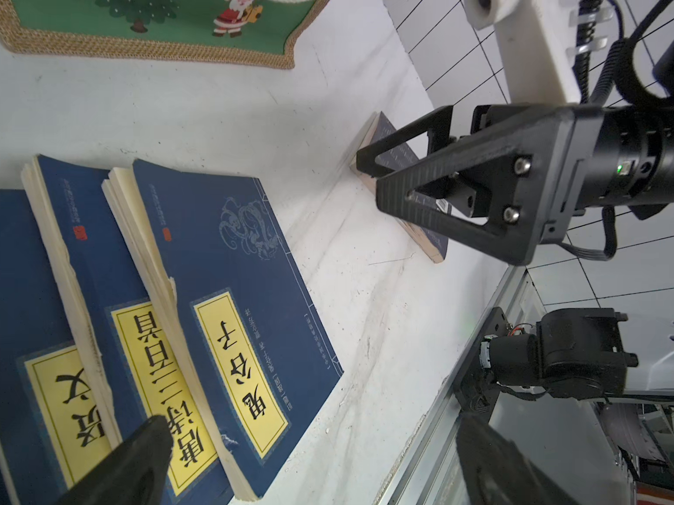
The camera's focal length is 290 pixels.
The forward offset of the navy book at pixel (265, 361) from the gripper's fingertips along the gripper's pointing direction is 0.087 meters.
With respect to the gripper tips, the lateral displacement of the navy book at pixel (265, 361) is 0.029 meters left.
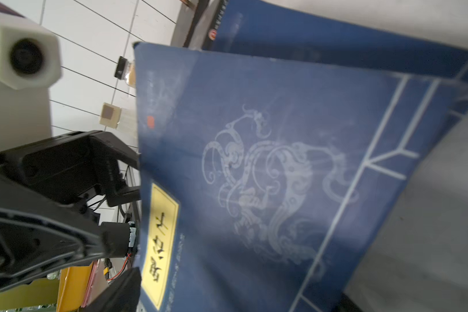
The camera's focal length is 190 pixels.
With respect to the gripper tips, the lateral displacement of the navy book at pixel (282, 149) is 0.022 meters right.
